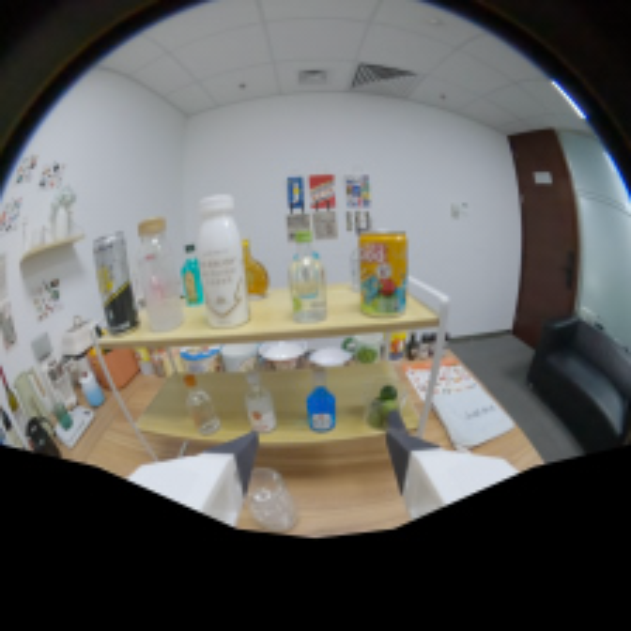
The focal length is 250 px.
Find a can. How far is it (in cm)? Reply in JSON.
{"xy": [381, 252], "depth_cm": 23.8}
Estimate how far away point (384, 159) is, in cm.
174.6
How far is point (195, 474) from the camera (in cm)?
6.9
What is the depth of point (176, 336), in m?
0.256
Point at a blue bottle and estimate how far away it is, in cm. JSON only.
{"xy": [319, 404], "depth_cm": 31.1}
